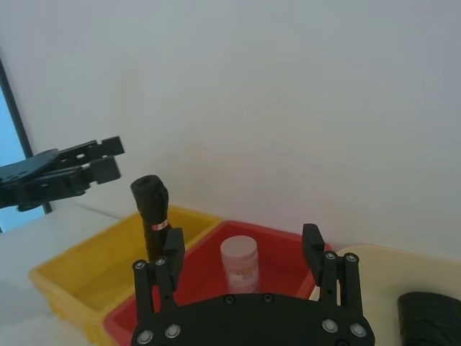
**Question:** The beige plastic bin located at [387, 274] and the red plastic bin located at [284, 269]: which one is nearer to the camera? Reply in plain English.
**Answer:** Comparing how far the beige plastic bin located at [387, 274] and the red plastic bin located at [284, 269] are from the camera, the nearer is the beige plastic bin.

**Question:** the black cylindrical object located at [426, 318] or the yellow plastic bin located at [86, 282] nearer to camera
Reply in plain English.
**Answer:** In the comparison between the black cylindrical object located at [426, 318] and the yellow plastic bin located at [86, 282], the closer to the camera is the black cylindrical object.

